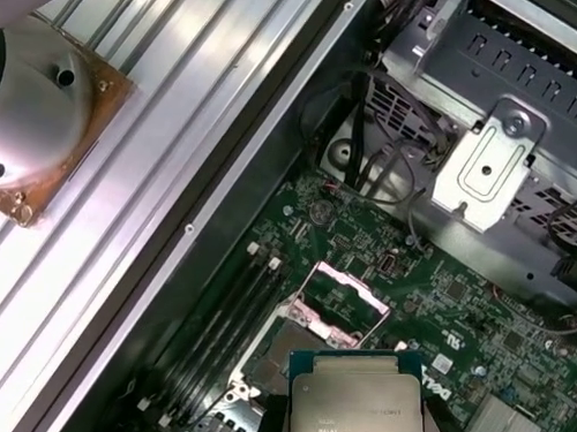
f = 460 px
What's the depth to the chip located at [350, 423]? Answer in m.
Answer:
0.143 metres
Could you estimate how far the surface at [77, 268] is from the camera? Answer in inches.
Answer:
16.0 inches
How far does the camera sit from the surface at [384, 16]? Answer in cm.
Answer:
28.6 centimetres
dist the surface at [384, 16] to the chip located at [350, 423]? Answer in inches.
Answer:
9.6 inches
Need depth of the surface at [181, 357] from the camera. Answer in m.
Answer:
0.366 metres
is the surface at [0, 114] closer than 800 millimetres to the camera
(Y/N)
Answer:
Y
